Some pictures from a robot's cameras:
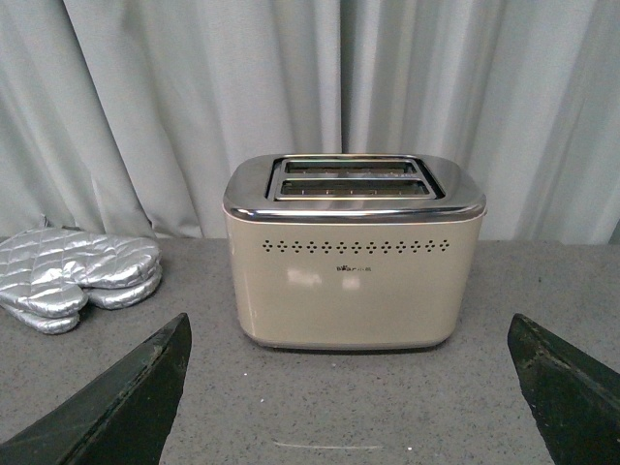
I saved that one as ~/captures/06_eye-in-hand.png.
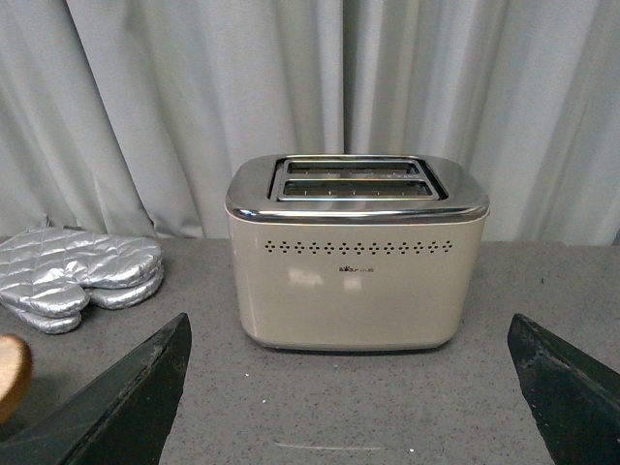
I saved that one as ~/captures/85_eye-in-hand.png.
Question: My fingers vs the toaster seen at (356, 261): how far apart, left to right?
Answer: 3.4 centimeters right

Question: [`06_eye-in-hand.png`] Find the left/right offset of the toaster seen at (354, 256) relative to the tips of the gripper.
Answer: 3.1 centimeters right

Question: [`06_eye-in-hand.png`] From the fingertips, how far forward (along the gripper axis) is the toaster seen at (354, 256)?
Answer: around 22.3 centimeters

